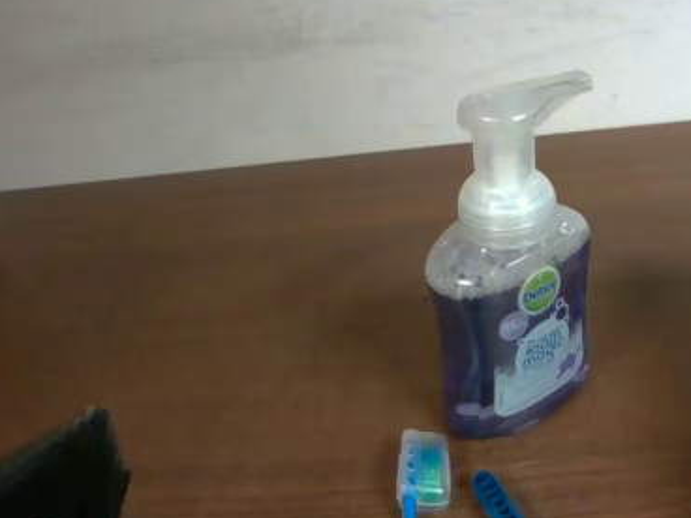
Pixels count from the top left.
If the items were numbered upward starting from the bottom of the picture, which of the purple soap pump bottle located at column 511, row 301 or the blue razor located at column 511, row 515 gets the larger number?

the purple soap pump bottle

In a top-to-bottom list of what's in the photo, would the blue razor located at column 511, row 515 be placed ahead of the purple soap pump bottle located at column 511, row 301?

no

